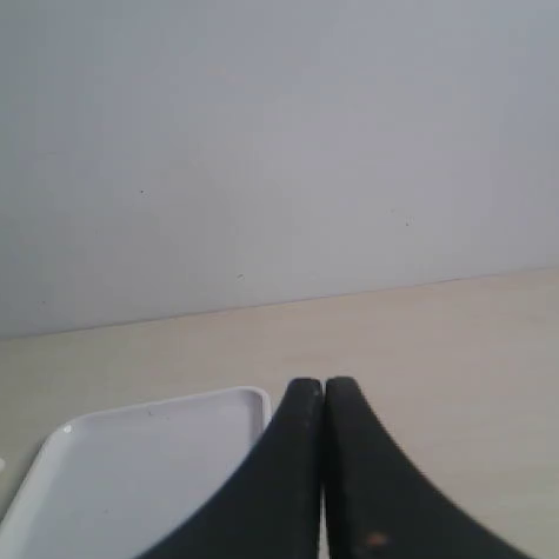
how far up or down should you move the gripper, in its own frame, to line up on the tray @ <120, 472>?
9.4in down.
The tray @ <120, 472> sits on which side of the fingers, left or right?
left
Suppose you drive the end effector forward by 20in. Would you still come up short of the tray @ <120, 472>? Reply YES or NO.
NO.
